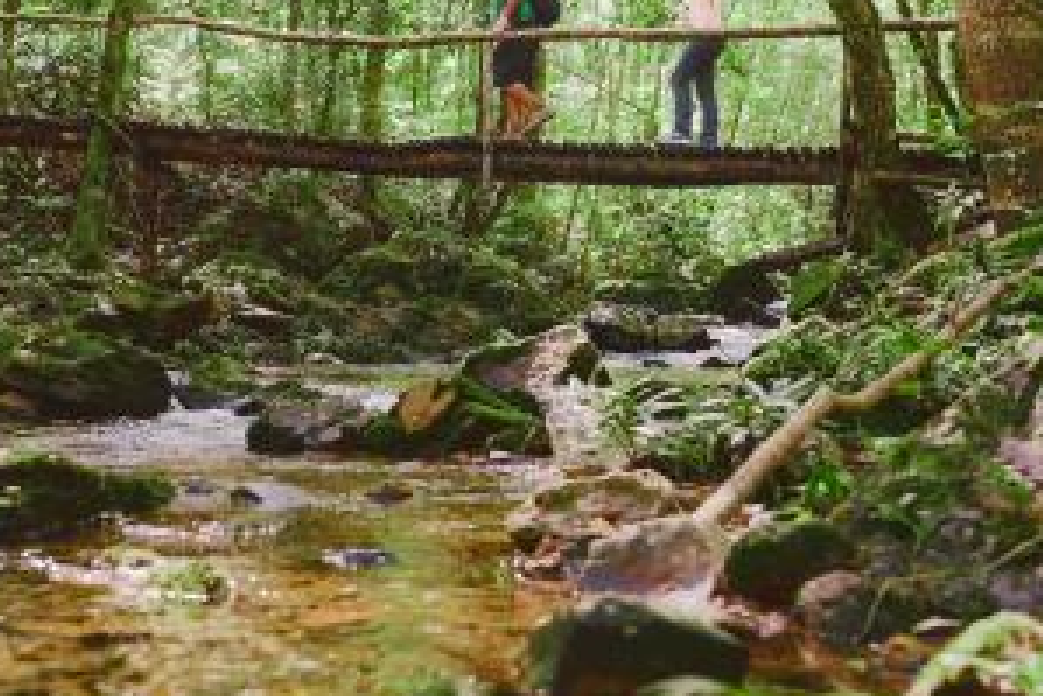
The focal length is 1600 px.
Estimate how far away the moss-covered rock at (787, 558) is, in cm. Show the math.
Opposite edges: (728, 594), (828, 522)
Real span ≈ 23.5 cm
Apparent span = √((828 - 728)² + (594 - 522)²) = 123 px
Distance from the camera = focal length · real span / apparent span = 1600 · 23.5 / 123 = 305.7 cm
